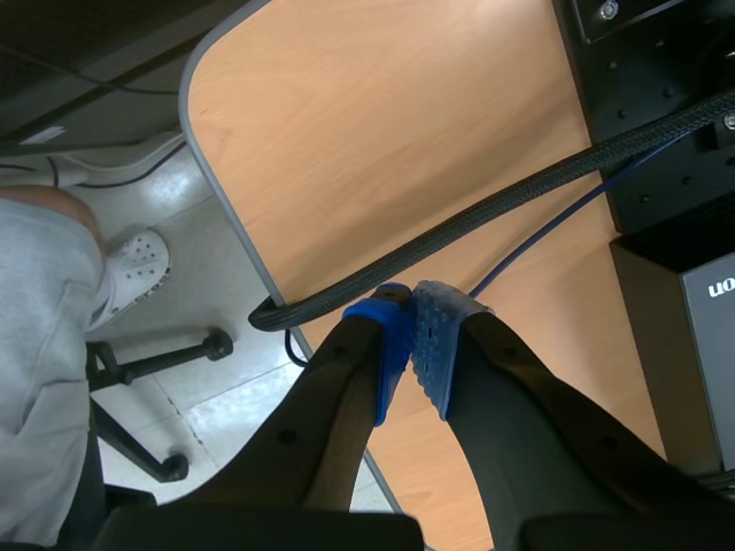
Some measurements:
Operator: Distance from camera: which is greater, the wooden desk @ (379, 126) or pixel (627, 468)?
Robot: the wooden desk @ (379, 126)
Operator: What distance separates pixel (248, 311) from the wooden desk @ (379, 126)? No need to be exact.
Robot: 85 cm
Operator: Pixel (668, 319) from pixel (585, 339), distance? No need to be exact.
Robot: 7 cm
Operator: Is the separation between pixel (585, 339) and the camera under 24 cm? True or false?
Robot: false
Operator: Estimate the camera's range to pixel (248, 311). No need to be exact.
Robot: 107 cm
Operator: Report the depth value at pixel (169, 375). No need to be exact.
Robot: 112 cm
